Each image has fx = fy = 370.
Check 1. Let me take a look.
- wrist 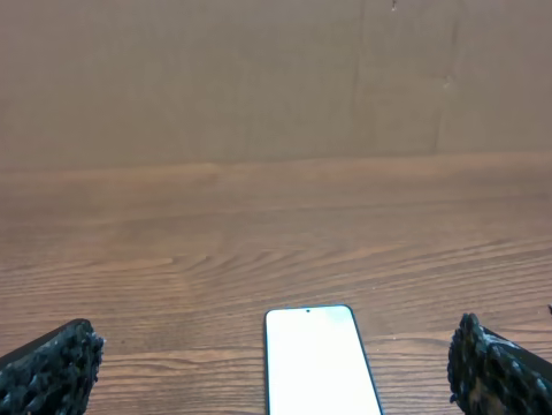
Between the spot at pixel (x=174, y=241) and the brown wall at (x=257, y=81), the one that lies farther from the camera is the brown wall at (x=257, y=81).
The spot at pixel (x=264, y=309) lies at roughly 337 millimetres from the camera.
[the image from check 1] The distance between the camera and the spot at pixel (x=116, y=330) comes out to 320 millimetres.
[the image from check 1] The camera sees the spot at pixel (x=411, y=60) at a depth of 570 millimetres.
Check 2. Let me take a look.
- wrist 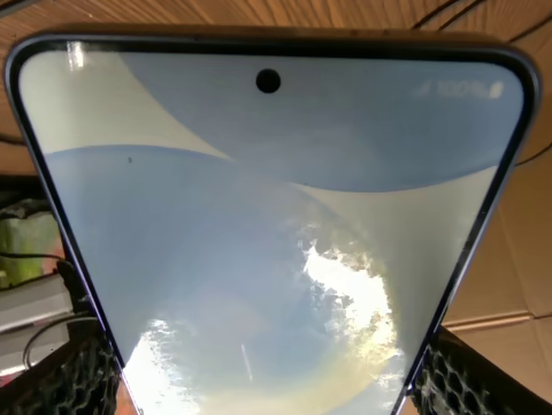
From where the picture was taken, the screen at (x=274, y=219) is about 68 millimetres away.
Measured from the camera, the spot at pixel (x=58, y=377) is 66 millimetres away.
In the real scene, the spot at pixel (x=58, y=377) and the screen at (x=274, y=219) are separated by 48 millimetres, point to point.
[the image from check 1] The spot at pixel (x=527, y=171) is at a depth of 572 millimetres.
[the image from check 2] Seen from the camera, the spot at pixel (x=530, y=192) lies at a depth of 808 millimetres.
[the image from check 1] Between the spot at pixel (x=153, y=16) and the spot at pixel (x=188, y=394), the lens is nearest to the spot at pixel (x=188, y=394).
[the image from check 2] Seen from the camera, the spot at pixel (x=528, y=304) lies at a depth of 811 millimetres.
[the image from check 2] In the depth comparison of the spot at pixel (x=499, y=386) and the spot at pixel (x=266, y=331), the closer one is the spot at pixel (x=499, y=386).
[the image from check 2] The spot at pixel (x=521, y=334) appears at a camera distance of 817 millimetres.
